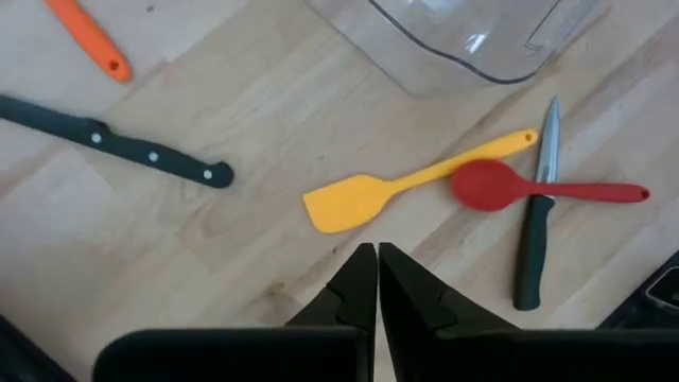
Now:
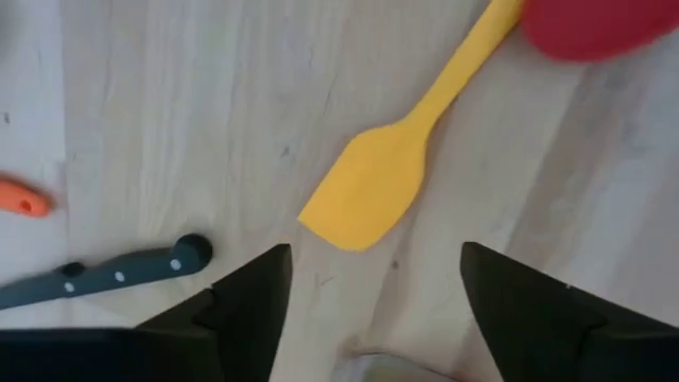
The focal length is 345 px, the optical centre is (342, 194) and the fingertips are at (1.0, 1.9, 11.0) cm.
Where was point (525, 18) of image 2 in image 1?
[453, 175]
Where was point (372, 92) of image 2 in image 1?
[382, 161]
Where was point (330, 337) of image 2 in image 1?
[264, 277]
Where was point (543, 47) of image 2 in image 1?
[456, 189]
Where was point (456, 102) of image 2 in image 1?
[409, 190]
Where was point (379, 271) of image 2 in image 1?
[323, 250]
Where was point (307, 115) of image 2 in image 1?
[345, 149]
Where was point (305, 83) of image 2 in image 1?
[354, 135]
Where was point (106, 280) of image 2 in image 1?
[136, 152]
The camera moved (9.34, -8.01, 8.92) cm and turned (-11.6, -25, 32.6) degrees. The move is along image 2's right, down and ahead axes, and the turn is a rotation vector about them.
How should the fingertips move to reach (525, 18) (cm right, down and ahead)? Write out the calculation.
Same point in image 1: (453, 175)
Lens distortion: small
Corrected for the turn = (453, 175) rotated by (11.6, 25, -32.6) degrees = (600, -40)
Shift in x = 600 − 525 = 75 px
Pixels from centre = 600 − 342 = 258 px
Depth = (focal length × move right − pixels from centre × move ahead) / shift = (345 × 9.34 − 258 × 8.92) / 75 = (3222.3 − 2301.36) / 75 = 920.94 / 75 = 12.3 cm
Right of the camera = (x − centre x) × depth / focal length = (525 − 342) × 12.3 / 345 = 6.5 cm
Down from the camera = (y − centre y) × depth / focal length = (18 − 194) × 12.3 / 345 = -6.3 cm
From the fingertips = (right, down, depth) − fingertips = (6.5, -6.3, 12.3) − (1.0, 1.9, 11.0) = (5.5, -8.2, 1.3) cm
Between the fingers? no
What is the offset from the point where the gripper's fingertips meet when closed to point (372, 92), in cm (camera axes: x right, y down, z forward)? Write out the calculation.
Same point in image 1: (382, 161)
Lens distortion: small
Corrected for the turn = (382, 161) rotated by (11.6, 25, -32.6) degrees = (498, 13)
Shift in x = 498 − 372 = 126 px
Pixels from centre = 498 − 342 = 156 px
Depth = (focal length × move right − pixels from centre × move ahead) / shift = (345 × 9.34 − 156 × 8.92) / 126 = (3222.3 − 1391.52) / 126 = 1830.78 / 126 = 14.5 cm
Right of the camera = (x − centre x) × depth / focal length = (372 − 342) × 14.5 / 345 = 1.3 cm
Down from the camera = (y − centre y) × depth / focal length = (92 − 194) × 14.5 / 345 = -4.3 cm
From the fingertips = (right, down, depth) − fingertips = (1.3, -4.3, 14.5) − (1.0, 1.9, 11.0) = (0.3, -6.2, 3.5) cm
Between the fingers? no
